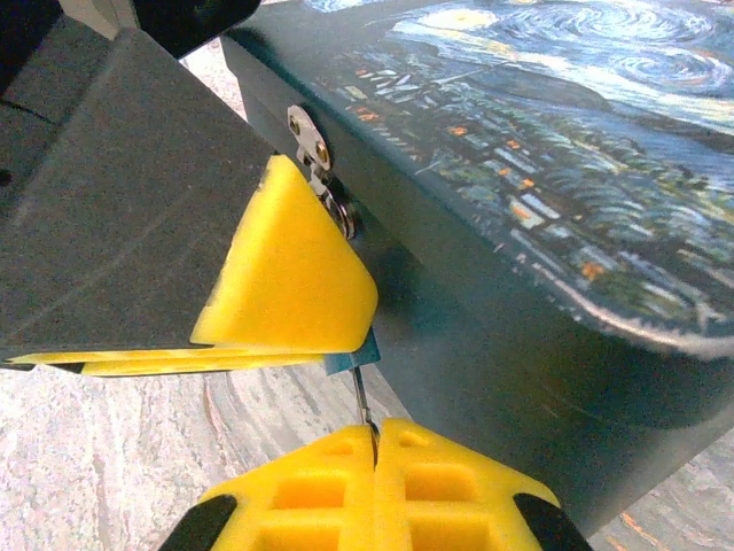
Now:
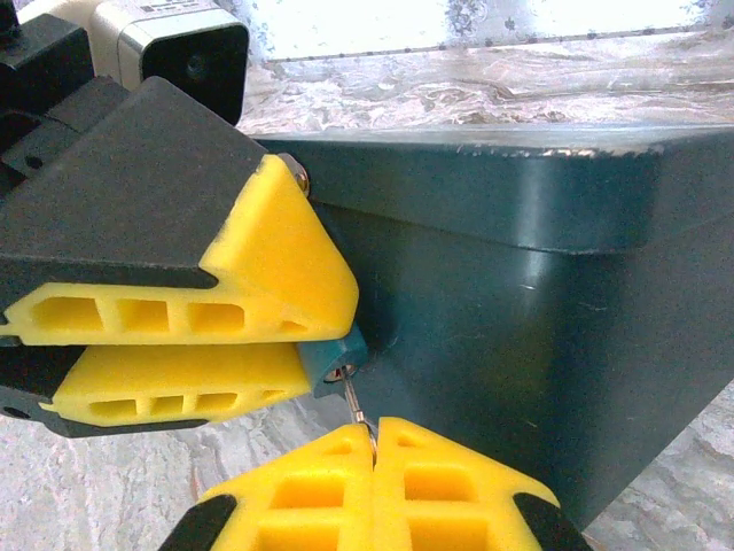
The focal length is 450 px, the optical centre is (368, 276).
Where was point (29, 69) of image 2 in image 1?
moved
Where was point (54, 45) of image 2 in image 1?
out of view
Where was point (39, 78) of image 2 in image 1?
moved
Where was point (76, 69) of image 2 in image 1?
moved
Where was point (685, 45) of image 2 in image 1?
out of view
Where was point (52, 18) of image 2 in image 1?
out of view
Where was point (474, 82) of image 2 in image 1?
out of view
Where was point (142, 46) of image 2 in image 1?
out of view
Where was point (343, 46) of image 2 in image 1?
out of view
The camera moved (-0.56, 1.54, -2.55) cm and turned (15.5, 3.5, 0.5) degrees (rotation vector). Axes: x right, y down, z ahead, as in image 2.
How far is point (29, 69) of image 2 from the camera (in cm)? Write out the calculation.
Same point in image 1: it moved, so can't triangulate
Depth by eye ~ 8.9 cm
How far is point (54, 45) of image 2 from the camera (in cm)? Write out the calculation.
Same point in image 1: out of view, so can't triangulate
Depth by eye ~ 9.3 cm
